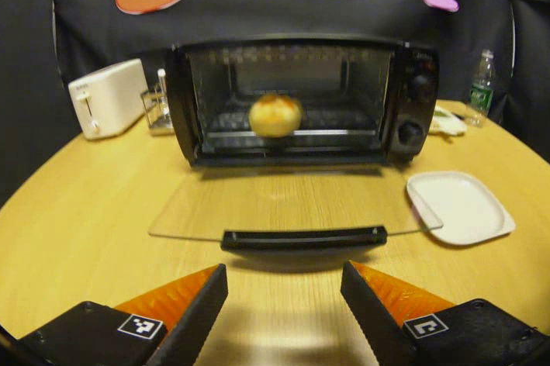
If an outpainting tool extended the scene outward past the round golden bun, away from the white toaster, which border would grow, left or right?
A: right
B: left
A: right
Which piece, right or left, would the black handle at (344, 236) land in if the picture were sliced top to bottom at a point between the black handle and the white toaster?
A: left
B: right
B: right
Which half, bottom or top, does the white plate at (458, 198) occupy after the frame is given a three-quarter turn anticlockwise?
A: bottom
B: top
A: bottom
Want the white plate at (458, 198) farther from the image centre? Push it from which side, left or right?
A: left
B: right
A: left
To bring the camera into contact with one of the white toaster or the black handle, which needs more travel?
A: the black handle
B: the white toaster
B: the white toaster
